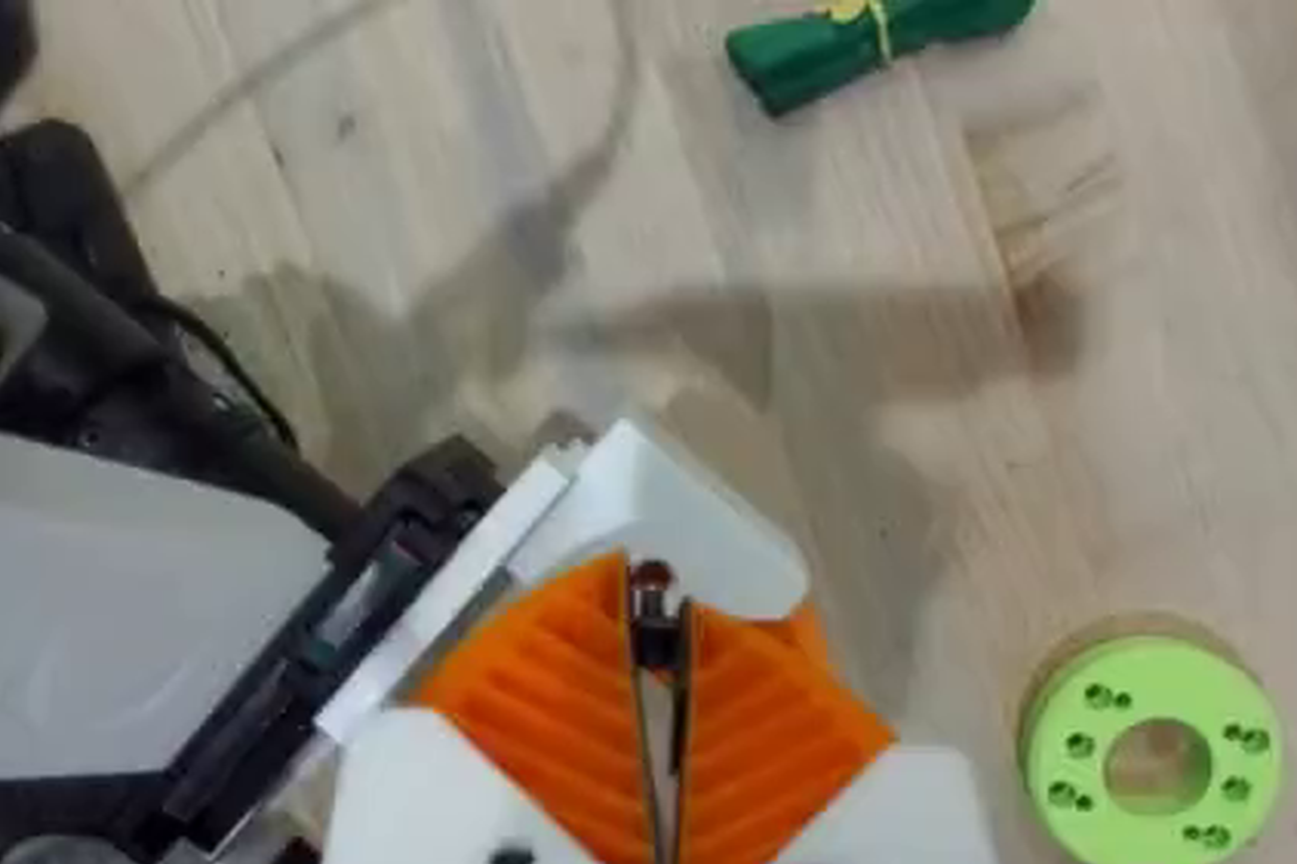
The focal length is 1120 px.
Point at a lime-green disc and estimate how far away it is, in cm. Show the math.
Position in the image: (1151, 717)
Edges: (1021, 756), (1280, 756)
Size in pixels = 1280 - 1021 = 259 px
Actual size ≈ 8.9 cm
Depth = focal length · actual size / size in pixels = 1120 · 8.9 / 259 = 38.5 cm
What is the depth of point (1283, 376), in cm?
39.3
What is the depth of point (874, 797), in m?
0.148
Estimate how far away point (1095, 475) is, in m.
0.402
